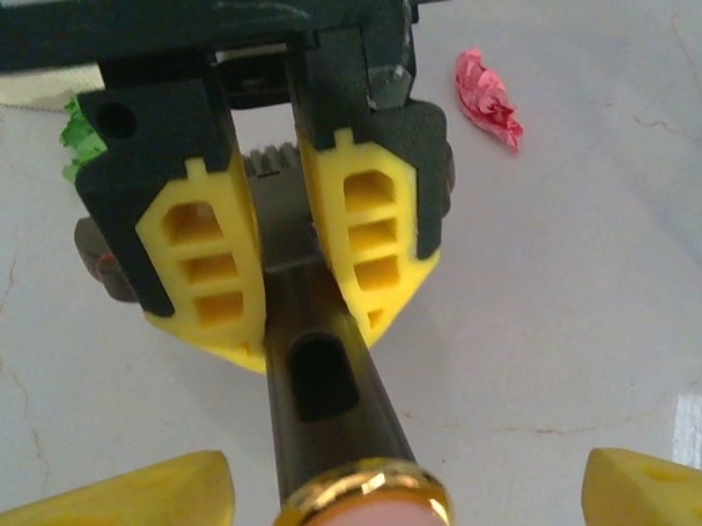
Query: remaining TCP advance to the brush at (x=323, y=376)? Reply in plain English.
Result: About 16 mm, forward only.
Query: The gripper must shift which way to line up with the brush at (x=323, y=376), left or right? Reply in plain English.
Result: Left.
